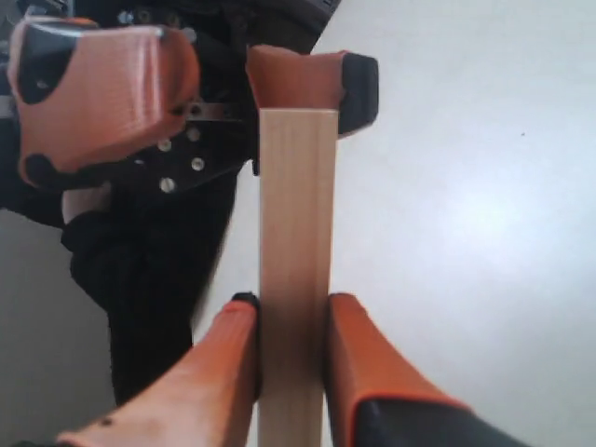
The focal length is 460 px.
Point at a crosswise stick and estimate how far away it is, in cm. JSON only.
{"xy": [299, 139], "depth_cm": 10.5}
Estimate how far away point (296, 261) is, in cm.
11.0
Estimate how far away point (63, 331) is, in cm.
104.5
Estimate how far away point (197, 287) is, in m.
0.74
